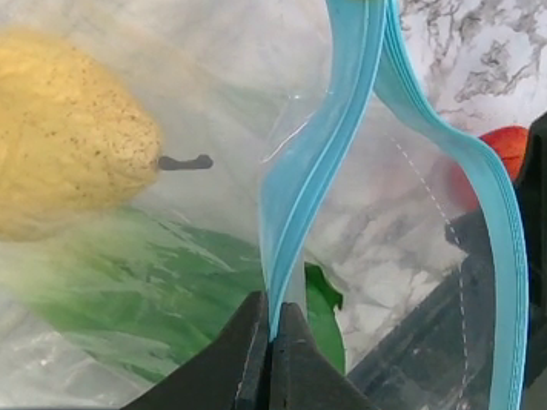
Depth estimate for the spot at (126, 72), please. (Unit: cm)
32.5 cm.
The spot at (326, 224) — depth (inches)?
15.7 in.
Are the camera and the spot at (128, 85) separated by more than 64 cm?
No.
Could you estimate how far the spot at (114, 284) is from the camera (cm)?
30.1 cm.
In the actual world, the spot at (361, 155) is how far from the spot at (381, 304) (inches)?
4.3 in.
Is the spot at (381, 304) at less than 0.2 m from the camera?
No.
